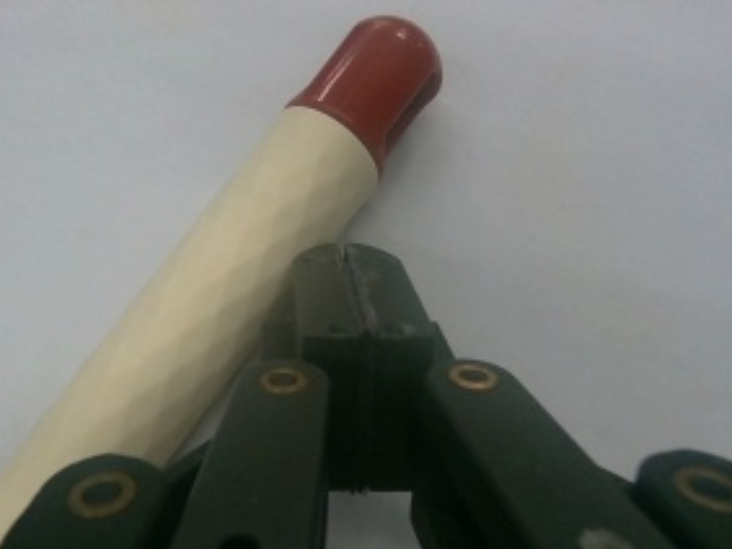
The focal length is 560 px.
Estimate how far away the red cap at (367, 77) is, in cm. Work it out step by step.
Real span ≈ 2.1 cm
Edge pixels: (333, 52), (414, 113)
Span in pixels = √((414 − 333)² + (113 − 52)²) = 101 px
Distance from the camera = focal length × real span / span in pixels = 560 × 2.1 / 101 = 11.6 cm
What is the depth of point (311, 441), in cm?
6.1
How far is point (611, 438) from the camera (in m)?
0.101
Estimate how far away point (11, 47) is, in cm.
14.1
